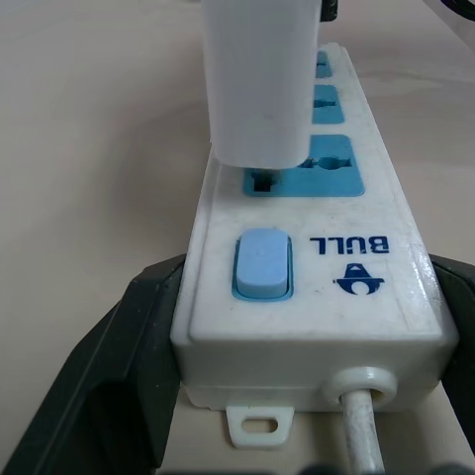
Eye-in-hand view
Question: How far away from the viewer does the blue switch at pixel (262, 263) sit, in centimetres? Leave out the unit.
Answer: 8.2

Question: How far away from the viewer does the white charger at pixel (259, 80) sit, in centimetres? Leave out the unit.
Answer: 6.7

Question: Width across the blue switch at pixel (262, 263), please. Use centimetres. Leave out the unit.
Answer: 1.3

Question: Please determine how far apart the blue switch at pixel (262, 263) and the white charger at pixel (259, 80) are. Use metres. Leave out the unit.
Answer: 0.036

